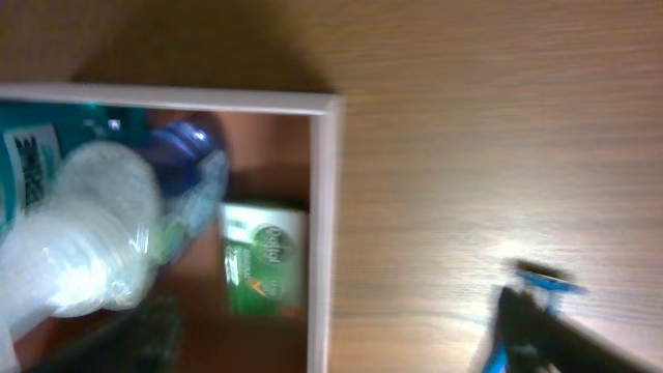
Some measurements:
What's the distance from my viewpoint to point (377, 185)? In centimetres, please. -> About 23.8 centimetres from the camera.
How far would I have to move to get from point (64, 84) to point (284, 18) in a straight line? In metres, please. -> About 0.155 metres, straight-line.
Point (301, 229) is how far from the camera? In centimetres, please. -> Estimated at 23.1 centimetres.
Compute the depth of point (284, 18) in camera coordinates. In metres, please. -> It's about 0.205 metres away.
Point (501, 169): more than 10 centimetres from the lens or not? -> yep
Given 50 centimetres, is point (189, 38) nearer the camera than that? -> yep
